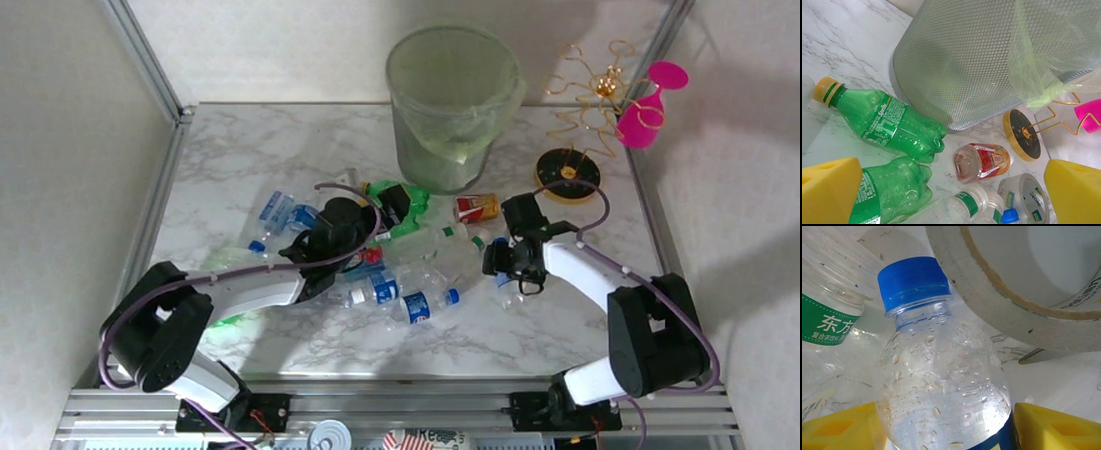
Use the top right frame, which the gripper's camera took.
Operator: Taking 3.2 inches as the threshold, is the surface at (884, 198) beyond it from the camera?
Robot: Yes
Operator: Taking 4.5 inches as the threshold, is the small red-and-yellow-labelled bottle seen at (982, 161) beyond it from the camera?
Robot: Yes
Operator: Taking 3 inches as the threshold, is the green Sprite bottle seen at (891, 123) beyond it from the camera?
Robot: Yes
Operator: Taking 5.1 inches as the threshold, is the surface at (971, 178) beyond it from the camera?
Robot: Yes
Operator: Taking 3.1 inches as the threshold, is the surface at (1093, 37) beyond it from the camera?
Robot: Yes
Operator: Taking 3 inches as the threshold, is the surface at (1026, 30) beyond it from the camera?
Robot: Yes
